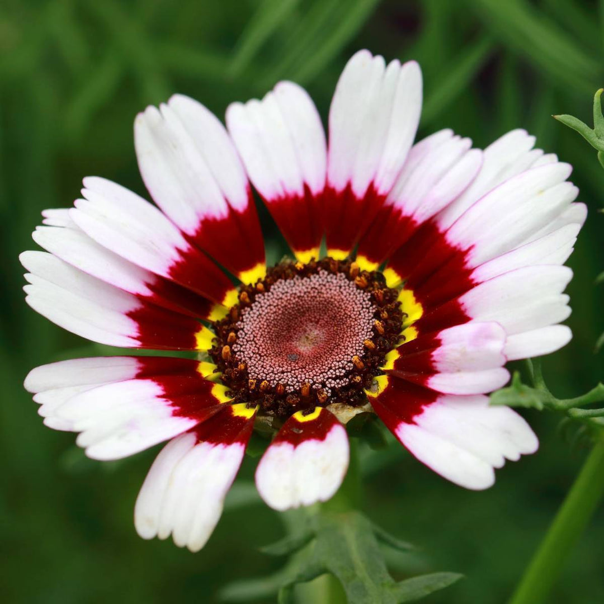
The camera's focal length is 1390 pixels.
the surface at (256, 269) distance to camera: 5.9 in
range the pink tinged petal at (367, 141) to the flower head at (308, 312): 0.8 in
the flower center range from camera: 5.6 in
depth at the pink tinged petal at (367, 141): 5.6 in
the flower head distance to camera: 5.7 in
the surface at (513, 22) distance to camera: 6.4 in
which nearer the surface at (139, 367) or the surface at (28, 141): the surface at (139, 367)
